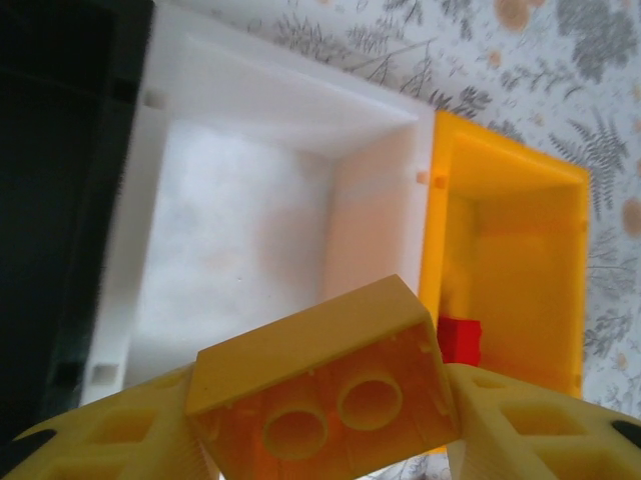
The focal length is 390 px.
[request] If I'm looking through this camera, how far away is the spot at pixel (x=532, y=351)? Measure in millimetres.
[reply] 236 millimetres
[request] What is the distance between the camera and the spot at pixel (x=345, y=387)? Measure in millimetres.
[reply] 77 millimetres
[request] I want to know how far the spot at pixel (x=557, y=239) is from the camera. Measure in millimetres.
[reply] 233 millimetres
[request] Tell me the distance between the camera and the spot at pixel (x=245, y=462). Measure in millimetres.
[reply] 79 millimetres
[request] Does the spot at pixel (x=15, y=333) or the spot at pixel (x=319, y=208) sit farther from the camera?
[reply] The spot at pixel (x=319, y=208)
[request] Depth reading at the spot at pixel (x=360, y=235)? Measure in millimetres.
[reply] 202 millimetres
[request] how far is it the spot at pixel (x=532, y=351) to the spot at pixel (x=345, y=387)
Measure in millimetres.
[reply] 204 millimetres
